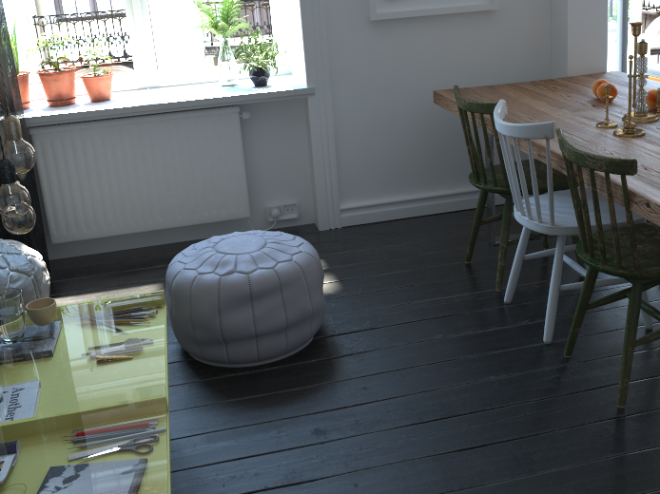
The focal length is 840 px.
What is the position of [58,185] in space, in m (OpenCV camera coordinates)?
(-1.33, -0.30, 4.17)

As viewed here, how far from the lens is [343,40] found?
4168mm

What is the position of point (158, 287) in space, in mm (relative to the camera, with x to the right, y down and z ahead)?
(-784, 181, 3906)

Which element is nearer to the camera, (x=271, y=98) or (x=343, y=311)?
(x=343, y=311)

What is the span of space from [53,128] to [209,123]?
29.0 inches

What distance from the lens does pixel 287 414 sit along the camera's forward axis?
2.80 m

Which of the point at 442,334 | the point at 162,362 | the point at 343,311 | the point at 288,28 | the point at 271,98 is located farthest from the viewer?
the point at 162,362

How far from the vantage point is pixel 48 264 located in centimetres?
415

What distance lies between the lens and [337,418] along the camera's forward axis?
2746 millimetres

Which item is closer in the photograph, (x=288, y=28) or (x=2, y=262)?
(x=2, y=262)

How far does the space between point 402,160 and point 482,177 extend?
996 mm

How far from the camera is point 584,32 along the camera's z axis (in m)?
4.19

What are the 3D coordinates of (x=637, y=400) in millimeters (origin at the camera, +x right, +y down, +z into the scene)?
(986, 491, 2678)

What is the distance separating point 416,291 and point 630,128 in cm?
114

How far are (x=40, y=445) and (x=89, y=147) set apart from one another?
7.38 m

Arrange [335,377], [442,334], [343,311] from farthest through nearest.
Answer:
[343,311]
[442,334]
[335,377]

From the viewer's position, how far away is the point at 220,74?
4382mm

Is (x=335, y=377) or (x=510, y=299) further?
(x=510, y=299)

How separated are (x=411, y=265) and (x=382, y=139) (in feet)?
2.69

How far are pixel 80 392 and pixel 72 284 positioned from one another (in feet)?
23.0

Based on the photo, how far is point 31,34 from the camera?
14.2 feet

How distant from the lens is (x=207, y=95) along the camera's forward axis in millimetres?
4185

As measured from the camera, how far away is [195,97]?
4.16m
